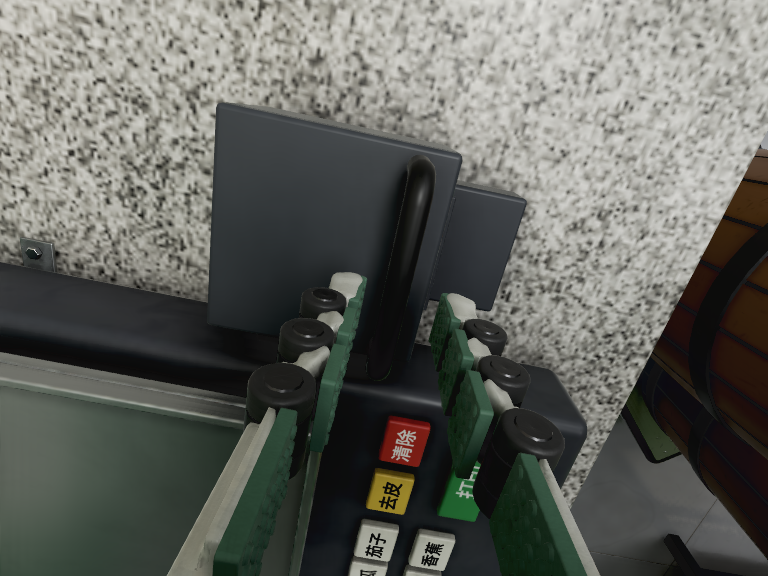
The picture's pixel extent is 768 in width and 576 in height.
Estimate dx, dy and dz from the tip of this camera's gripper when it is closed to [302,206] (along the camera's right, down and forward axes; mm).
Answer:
(-46, -57, 59)

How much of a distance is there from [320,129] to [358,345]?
0.117m

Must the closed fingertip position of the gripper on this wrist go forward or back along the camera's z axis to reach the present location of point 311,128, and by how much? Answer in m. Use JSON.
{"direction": "forward", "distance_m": 0.045}

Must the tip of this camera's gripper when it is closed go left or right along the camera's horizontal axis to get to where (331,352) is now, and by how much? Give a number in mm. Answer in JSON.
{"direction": "left", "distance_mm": 19}

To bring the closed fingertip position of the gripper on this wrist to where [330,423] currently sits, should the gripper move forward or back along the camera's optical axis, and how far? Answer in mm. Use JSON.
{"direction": "back", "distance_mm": 46}

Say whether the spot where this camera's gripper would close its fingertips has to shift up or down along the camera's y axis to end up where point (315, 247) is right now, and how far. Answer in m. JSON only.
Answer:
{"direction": "up", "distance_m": 0.037}

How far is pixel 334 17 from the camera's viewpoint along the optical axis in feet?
0.814

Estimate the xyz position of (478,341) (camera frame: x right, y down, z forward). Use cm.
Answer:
(3.0, 1.7, 13.0)

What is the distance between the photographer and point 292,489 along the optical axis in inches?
9.48

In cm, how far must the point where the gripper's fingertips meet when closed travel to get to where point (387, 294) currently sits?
3.7

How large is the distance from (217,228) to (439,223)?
0.115m

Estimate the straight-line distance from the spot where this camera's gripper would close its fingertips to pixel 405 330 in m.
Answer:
0.085

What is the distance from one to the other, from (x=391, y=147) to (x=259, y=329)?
12.4 centimetres

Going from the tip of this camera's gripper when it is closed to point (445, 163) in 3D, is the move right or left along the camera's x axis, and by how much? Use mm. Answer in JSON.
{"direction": "right", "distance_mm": 24}

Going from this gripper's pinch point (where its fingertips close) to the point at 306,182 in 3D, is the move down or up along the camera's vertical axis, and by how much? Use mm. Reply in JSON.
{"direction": "up", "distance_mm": 68}

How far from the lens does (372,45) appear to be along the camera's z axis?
0.830ft

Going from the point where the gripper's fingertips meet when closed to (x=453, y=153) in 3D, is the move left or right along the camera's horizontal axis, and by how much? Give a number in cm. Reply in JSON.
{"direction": "right", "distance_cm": 2.8}

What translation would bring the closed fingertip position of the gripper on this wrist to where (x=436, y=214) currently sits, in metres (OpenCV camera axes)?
(0.021, -0.053, 0.059)

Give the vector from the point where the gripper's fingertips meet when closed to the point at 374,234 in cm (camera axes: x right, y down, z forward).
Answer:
(-1.0, -4.3, 6.4)

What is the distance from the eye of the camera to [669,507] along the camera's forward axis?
1403 millimetres
